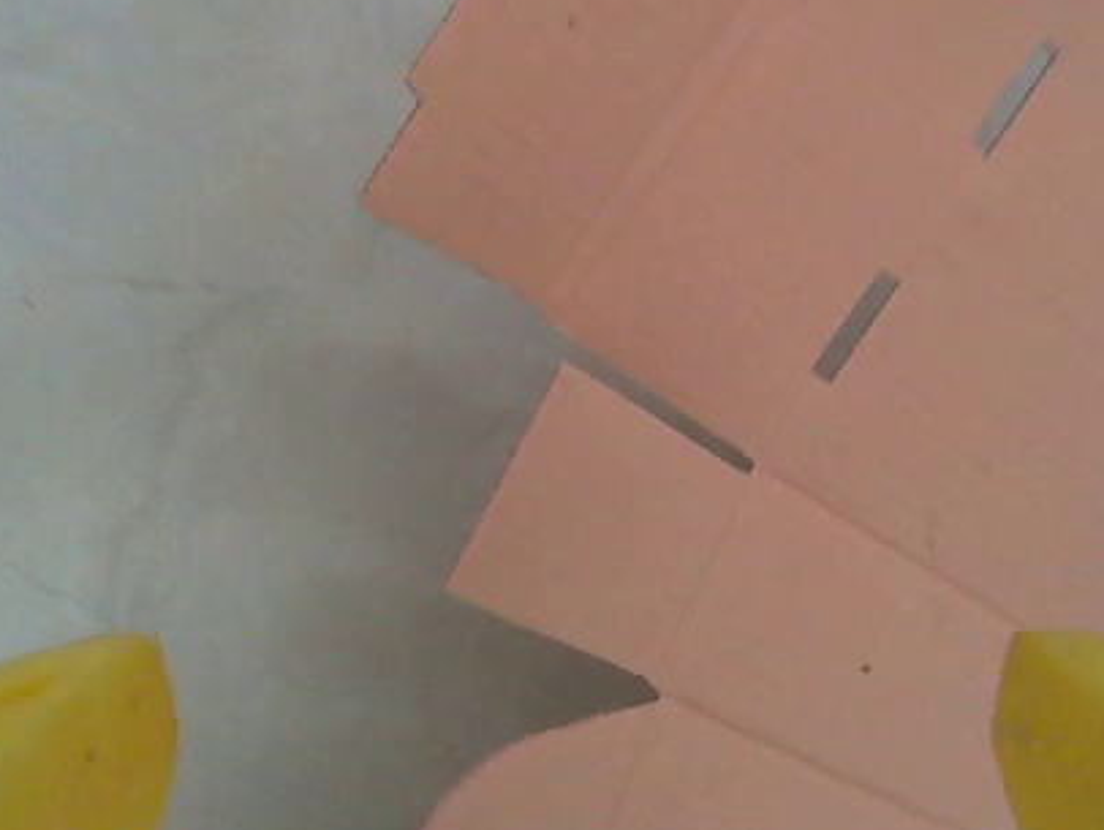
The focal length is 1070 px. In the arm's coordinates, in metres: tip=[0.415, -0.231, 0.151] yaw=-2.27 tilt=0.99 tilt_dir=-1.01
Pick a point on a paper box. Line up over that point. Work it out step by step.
Paper box: at (1026, 314)
Going straight down, the gripper lands at: (290, 766)
Gap right in the image ≈ 0.097 m
Gap up in the image ≈ 0.066 m
Image right, in the arm's axes = (cos(yaw), sin(yaw)) = (cos(-2.27), sin(-2.27)) = (-0.644, -0.765)
Image up, in the arm's axes = (-sin(yaw), cos(yaw)) = (0.765, -0.644)
Move = gap right * image right + gap up * image up = 0.097 * (-0.644, -0.765) + 0.066 * (0.765, -0.644) = (-0.012, -0.117) m
New position = tip + move = (0.415, -0.231) + (-0.012, -0.117) = (0.403, -0.348) m
Distance to move = sqrt((-0.012)^2 + (-0.117)^2) = 0.118 m
Already lined up (within 0.02 m)? 0.118 >= 0.02, so no
